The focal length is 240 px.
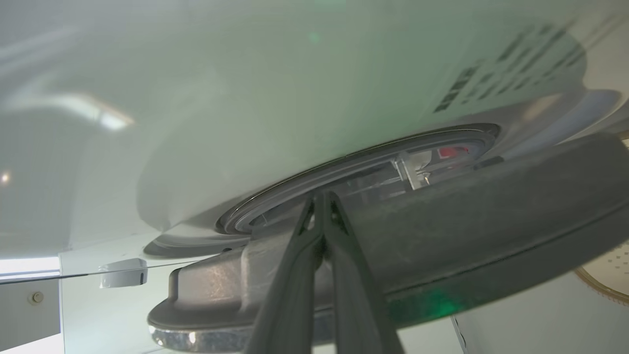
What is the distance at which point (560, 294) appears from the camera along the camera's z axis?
1.576 feet

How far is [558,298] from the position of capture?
486mm

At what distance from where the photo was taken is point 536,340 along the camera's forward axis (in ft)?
1.839

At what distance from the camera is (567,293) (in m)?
0.464

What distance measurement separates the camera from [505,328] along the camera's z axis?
67.3cm

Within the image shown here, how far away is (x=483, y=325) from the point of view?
0.768 meters

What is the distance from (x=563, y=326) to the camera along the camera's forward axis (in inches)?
19.03

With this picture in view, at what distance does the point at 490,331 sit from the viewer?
0.747 meters
